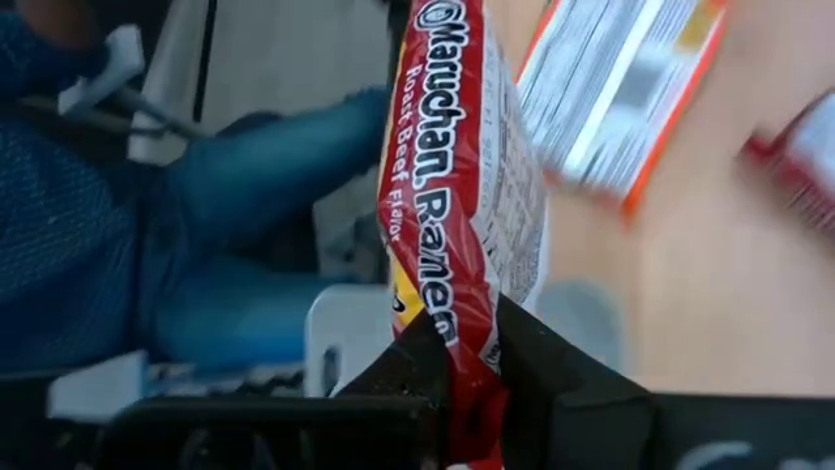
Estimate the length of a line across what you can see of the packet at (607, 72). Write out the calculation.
Physical span ≈ 10.5 cm
Edges: (535, 36), (683, 111)
Apparent span = √((683 - 535)² + (111 - 36)²) = 166 px
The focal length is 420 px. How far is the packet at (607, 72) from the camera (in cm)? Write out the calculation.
Distance = focal length × physical span / apparent span = 420 × 10.5 / 166 = 26.6 cm
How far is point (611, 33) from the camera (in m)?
0.26
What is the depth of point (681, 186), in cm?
25.5
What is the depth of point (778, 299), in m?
0.23
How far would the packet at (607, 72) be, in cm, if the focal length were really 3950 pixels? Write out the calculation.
Distance = focal length × physical span / apparent span = 3950 × 10.5 / 166 = 249.8 cm
